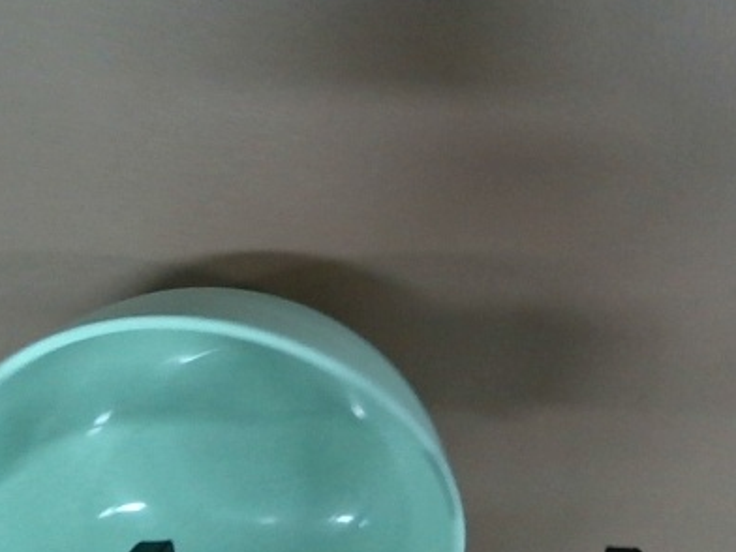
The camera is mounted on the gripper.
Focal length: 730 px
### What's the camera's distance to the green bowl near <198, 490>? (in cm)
23.8

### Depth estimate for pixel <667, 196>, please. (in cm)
19.6

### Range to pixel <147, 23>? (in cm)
19.1

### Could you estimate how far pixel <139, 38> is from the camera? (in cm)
19.3

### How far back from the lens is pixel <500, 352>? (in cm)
22.1

